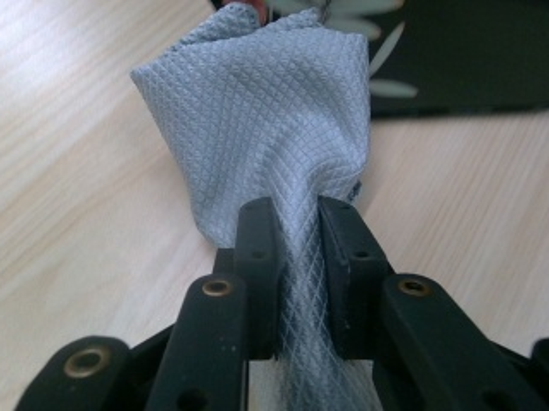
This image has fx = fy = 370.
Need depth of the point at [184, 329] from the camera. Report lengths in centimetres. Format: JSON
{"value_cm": 5.9}

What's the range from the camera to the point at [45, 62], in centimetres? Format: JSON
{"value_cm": 15.8}

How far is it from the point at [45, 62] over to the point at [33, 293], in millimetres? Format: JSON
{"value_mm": 103}

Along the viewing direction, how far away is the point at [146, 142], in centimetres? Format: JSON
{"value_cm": 14.4}

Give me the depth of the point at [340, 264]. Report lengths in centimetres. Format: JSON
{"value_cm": 7.4}

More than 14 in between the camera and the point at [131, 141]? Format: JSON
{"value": false}

